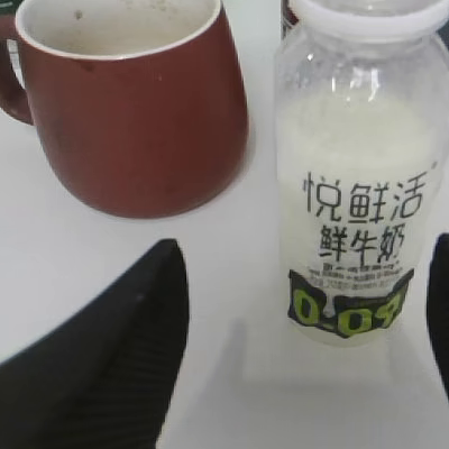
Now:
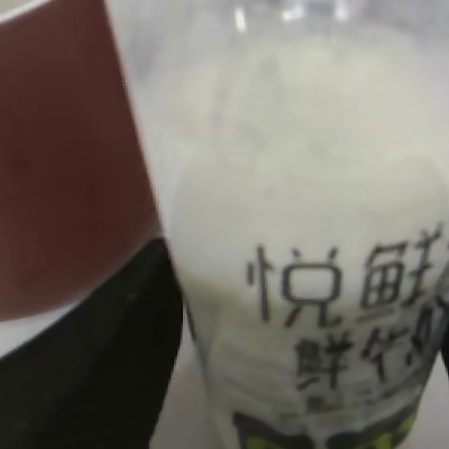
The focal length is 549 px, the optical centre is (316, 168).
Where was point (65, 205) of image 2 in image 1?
[193, 152]
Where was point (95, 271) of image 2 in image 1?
[203, 196]
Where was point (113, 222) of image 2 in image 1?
[216, 166]
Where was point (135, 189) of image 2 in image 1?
[228, 147]
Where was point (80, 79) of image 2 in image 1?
[207, 80]
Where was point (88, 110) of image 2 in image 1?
[210, 98]
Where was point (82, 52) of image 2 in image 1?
[210, 65]
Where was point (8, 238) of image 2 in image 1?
[162, 169]
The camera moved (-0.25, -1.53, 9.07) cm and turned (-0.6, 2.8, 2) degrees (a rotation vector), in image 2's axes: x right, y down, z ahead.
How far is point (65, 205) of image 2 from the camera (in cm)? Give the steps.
In image 1: (193, 152)
Lens distortion: small
Corrected for the turn = (193, 152) rotated by (0.6, -2.8, -2) degrees = (164, 151)
Disparity in x = 164 - 65 = 99 px
Pixels from centre = 164 - 316 = -152 px
Depth = (focal length × move right - pixels from centre × move ahead) / disparity = (549 × (-0.25) - (-152) × 9.07) / 99 = (-137.25 - (-1378.64)) / 99 = 1241.39 / 99 = 12.5 cm
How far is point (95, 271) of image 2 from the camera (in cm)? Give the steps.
In image 1: (203, 196)
Lens distortion: small
Corrected for the turn = (203, 196) rotated by (0.6, -2.8, -2) degrees = (176, 195)
Disparity in x = 176 - 95 = 81 px
Pixels from centre = 176 - 316 = -140 px
Depth = (focal length × move right - pixels from centre × move ahead) / disparity = (549 × (-0.25) - (-140) × 9.07) / 81 = (-137.25 - (-1269.8)) / 81 = 1132.55 / 81 = 14.0 cm
